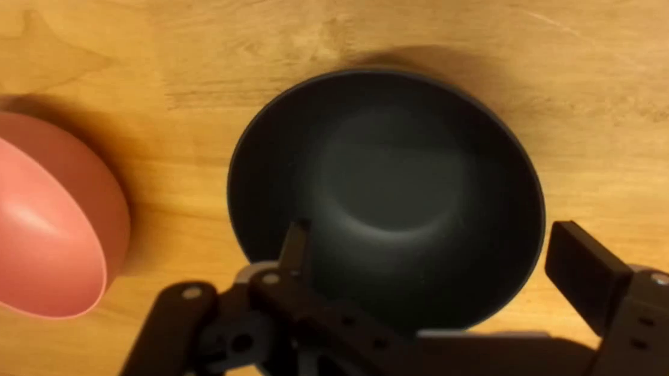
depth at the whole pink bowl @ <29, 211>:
39.4 cm.
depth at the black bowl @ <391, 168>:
28.4 cm.
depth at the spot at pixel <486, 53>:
24.7 cm.
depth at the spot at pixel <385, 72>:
20.0 cm.
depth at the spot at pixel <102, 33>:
30.0 cm.
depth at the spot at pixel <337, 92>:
23.7 cm.
